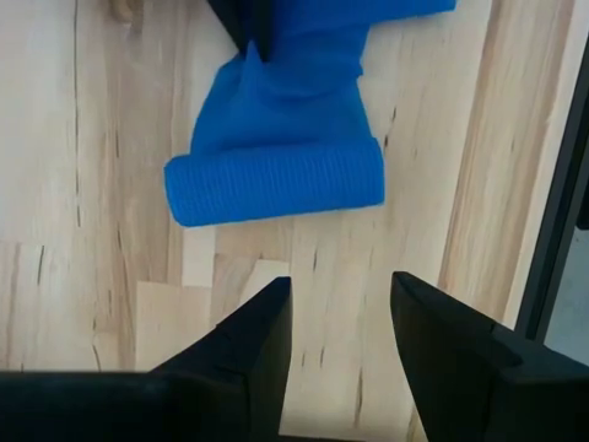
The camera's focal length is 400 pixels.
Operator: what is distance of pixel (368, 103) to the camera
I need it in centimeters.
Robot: 20.9 cm.
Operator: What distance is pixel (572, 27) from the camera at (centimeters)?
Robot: 20.1 cm.
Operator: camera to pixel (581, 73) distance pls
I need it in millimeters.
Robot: 205 mm.
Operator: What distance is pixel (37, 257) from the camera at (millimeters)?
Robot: 227 mm.
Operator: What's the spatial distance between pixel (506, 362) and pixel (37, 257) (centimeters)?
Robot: 24.5 cm.
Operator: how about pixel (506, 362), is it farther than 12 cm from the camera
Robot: No.
